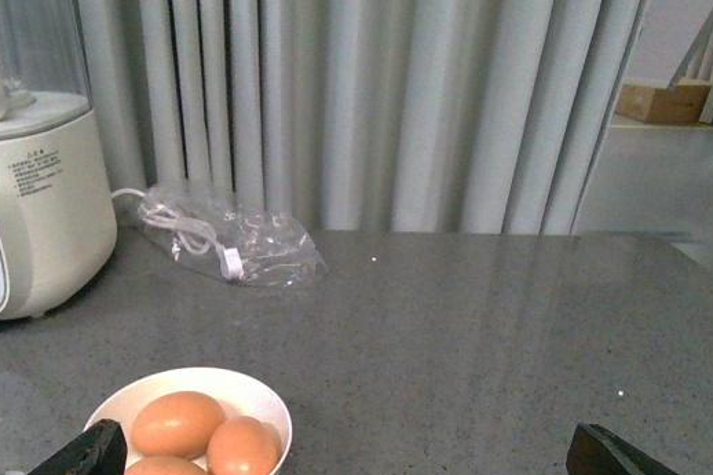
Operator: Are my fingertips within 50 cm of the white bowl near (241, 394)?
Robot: Yes
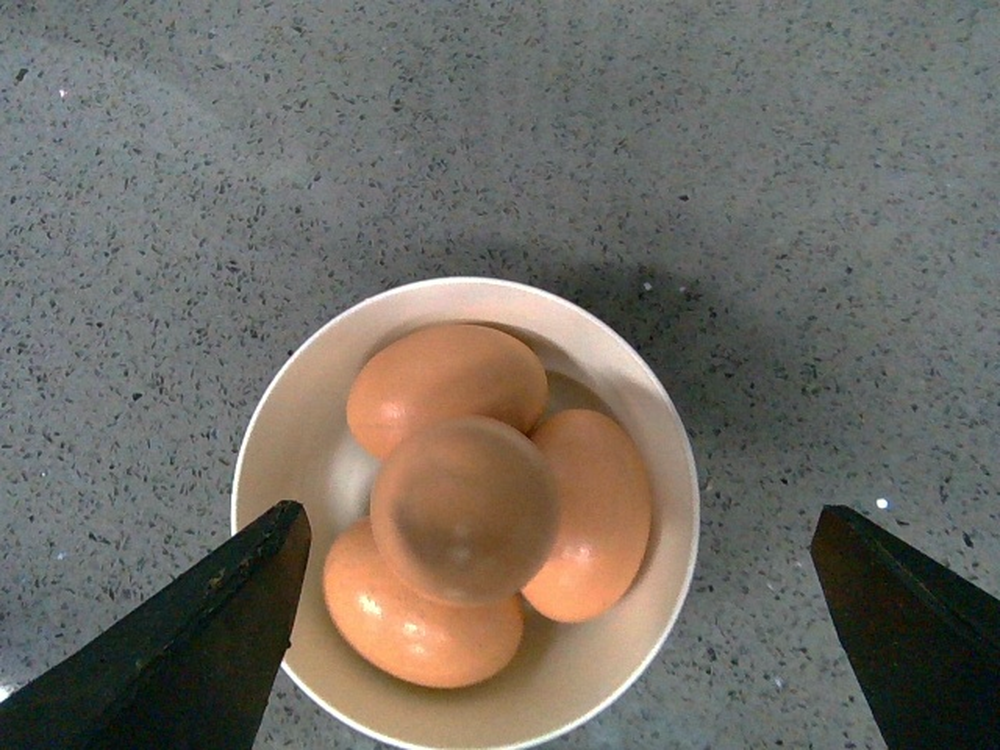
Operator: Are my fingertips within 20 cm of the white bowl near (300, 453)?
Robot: Yes
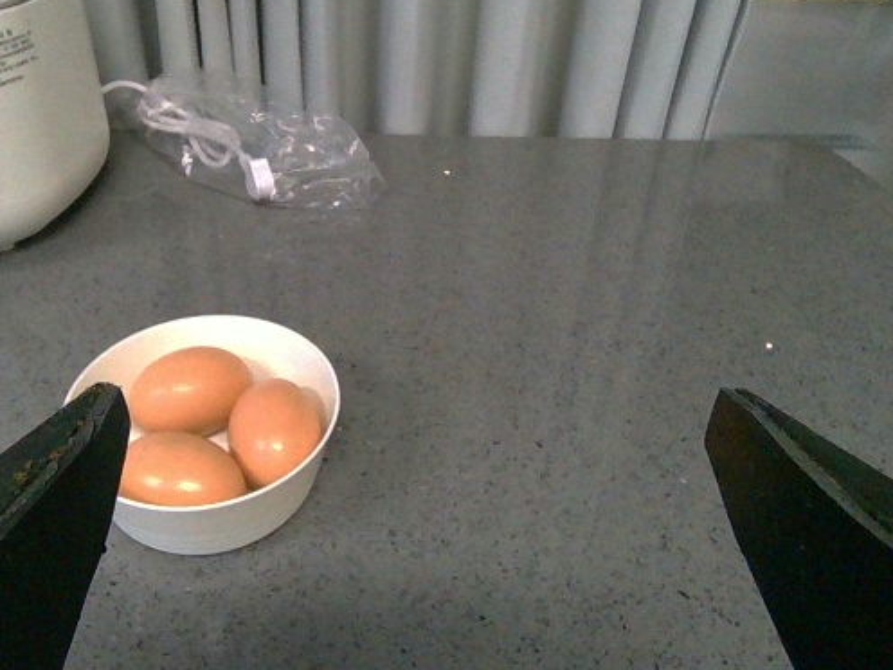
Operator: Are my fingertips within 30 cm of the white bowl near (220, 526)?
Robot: Yes
